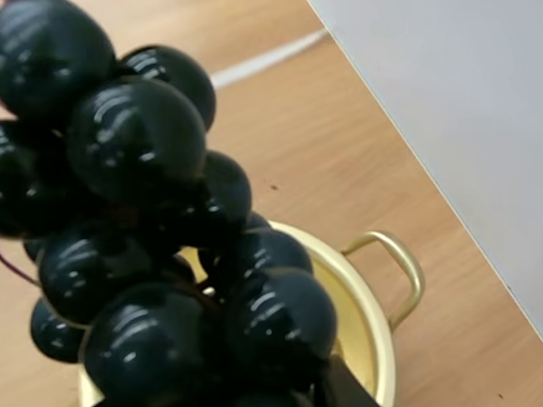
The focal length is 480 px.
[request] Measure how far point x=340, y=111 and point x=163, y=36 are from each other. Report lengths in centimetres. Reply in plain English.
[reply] Point x=340, y=111 and point x=163, y=36 are 16.1 centimetres apart.
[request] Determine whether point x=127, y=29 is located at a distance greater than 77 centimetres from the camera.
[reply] No
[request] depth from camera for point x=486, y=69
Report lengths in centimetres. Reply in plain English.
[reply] Point x=486, y=69 lies at roughly 29.1 centimetres from the camera.
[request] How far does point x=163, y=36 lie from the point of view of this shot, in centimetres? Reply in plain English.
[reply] Point x=163, y=36 has a depth from the camera of 42.4 centimetres.
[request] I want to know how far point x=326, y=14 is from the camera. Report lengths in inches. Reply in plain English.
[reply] Point x=326, y=14 has a depth from the camera of 17.3 inches.
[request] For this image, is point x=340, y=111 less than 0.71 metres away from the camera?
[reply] Yes
